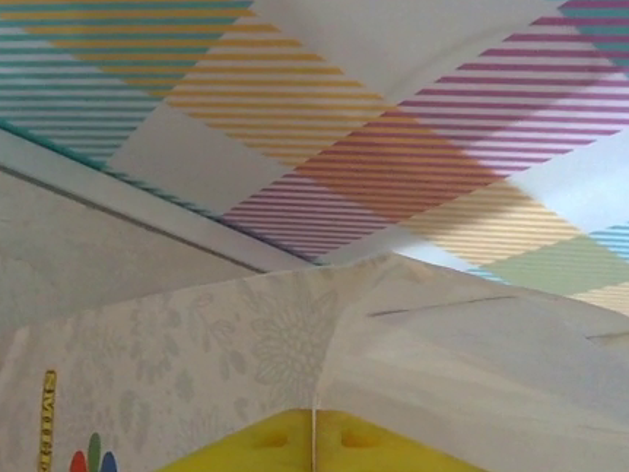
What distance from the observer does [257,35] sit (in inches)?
9.97

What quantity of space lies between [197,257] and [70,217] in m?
0.084

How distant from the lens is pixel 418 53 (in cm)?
25.0

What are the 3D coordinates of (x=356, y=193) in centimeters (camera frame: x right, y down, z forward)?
(2.7, -2.7, 36.5)

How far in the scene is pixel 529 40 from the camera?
235 mm

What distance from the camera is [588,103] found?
0.265 meters

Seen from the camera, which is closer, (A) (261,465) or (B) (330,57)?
(A) (261,465)

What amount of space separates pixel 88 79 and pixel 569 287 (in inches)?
14.76

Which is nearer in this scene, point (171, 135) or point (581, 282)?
point (171, 135)

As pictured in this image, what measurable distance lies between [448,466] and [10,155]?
33.8 cm

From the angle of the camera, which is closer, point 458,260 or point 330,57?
point 330,57

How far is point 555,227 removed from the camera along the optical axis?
1.215ft

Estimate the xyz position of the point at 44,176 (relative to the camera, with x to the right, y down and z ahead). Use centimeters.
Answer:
(-16.4, -3.6, 34.4)

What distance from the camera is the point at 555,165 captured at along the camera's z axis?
0.312 metres

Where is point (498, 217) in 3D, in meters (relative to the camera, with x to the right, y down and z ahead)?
(0.118, -0.012, 0.368)

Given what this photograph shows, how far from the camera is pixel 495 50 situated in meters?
0.243

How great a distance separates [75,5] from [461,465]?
25.3 centimetres

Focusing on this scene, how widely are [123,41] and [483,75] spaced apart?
0.551ft

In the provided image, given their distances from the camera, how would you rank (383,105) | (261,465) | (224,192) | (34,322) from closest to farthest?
(261,465) → (383,105) → (34,322) → (224,192)

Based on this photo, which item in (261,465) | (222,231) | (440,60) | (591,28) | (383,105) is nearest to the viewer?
(261,465)

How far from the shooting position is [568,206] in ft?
1.136

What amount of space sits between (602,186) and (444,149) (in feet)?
0.309

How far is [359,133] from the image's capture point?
0.308m
